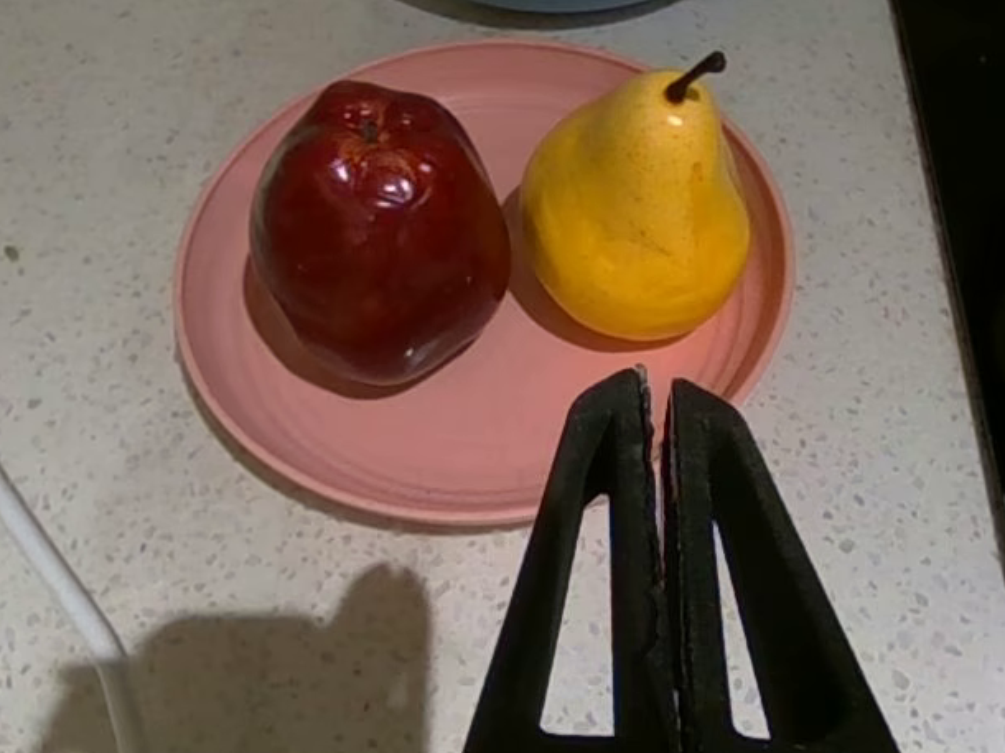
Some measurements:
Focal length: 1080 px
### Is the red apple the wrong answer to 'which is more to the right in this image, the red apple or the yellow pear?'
yes

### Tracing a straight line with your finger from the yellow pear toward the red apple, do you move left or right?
left

